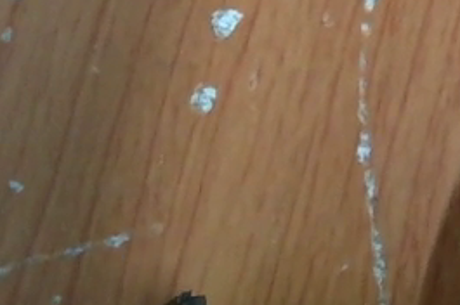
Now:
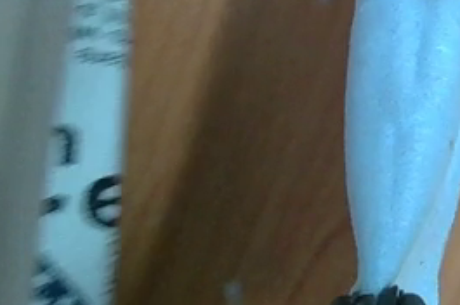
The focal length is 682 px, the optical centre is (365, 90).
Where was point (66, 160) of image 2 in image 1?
out of view
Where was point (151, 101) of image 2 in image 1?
out of view
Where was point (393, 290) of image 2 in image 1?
on the gripper
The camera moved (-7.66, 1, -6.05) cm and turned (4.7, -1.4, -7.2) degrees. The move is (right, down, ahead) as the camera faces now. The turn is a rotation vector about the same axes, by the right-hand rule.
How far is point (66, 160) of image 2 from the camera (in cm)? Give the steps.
In image 1: out of view, so can't triangulate
Depth by eye ≈ 11.6 cm
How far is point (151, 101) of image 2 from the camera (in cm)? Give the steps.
In image 1: out of view, so can't triangulate
Depth by eye ≈ 16.4 cm
